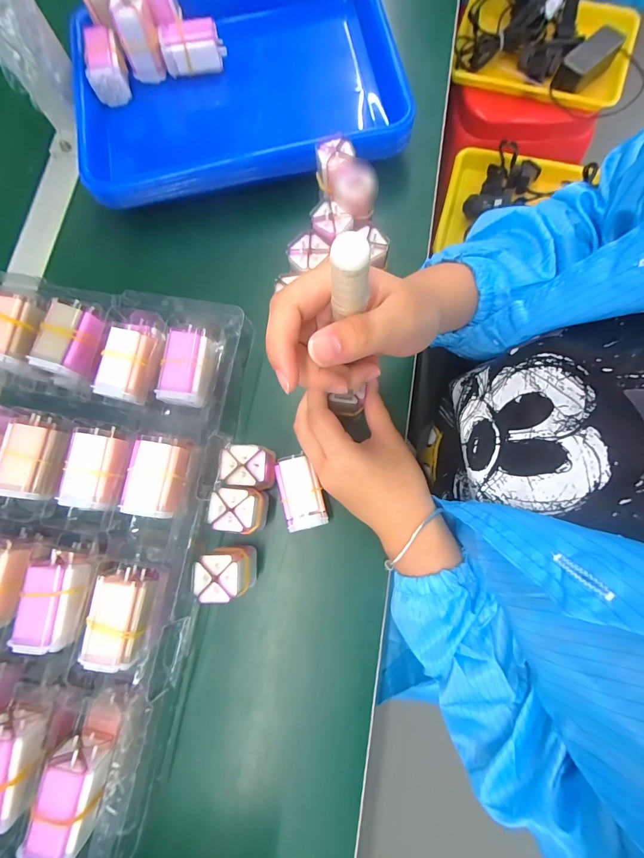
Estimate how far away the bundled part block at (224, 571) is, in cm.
29.0
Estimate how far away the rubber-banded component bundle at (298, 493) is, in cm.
31.4
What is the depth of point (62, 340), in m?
0.291
